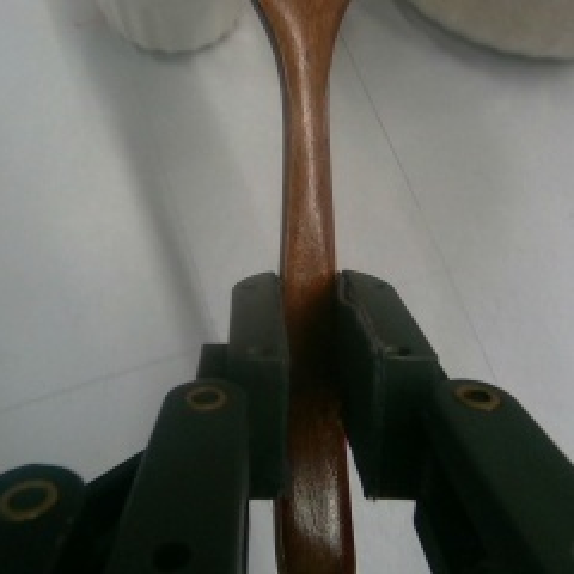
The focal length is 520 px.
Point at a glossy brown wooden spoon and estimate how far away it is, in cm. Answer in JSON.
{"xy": [307, 269], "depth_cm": 9.6}
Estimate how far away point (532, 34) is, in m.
0.199
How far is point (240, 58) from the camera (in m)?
0.220
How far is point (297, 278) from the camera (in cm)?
9.6
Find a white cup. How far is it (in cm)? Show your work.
Pixel: (168, 27)
Opposite edges: (111, 26), (233, 26)
Size in pixels = 233 − 111 = 122 px
Physical size ≈ 5.0 cm
Depth = focal length × physical size / size in pixels = 520 × 5.0 / 122 = 21.3 cm
